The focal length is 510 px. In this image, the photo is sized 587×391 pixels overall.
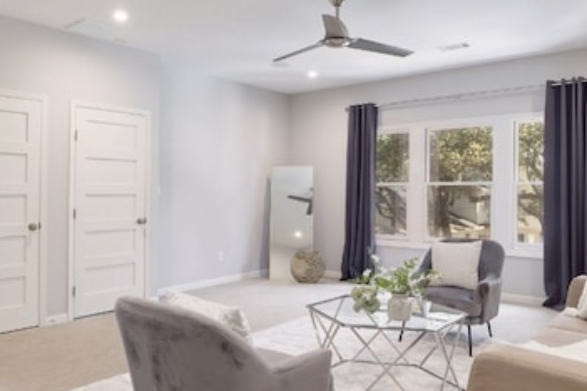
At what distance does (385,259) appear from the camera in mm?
7097

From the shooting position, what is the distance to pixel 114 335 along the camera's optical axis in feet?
14.4

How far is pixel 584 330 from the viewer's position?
3.27 m

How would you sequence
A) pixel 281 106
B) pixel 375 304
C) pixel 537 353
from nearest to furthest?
pixel 537 353 → pixel 375 304 → pixel 281 106

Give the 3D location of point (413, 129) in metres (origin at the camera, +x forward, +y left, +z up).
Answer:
(6.87, -1.58, 0.87)

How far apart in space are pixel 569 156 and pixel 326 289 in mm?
3145

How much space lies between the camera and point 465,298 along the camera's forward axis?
168 inches

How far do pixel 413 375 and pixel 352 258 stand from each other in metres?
3.65

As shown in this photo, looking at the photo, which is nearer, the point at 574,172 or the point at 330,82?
the point at 574,172

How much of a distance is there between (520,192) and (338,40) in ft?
11.4

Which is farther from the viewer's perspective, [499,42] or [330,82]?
[330,82]

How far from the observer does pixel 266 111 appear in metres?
7.71

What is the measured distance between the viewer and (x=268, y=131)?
7757 mm

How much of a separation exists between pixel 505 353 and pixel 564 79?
15.6ft

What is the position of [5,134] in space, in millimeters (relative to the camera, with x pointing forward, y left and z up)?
(4346, 2564, 543)

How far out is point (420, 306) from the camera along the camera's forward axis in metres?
3.37

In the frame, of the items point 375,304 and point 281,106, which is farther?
point 281,106

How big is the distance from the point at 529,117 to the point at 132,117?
14.6ft

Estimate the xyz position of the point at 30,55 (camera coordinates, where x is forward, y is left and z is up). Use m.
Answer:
(4.53, 2.43, 1.29)

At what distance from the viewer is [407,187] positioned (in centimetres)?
698

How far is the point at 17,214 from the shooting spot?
442cm

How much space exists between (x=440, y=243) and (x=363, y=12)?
222 centimetres

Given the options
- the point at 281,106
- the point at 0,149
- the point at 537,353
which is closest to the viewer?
the point at 537,353
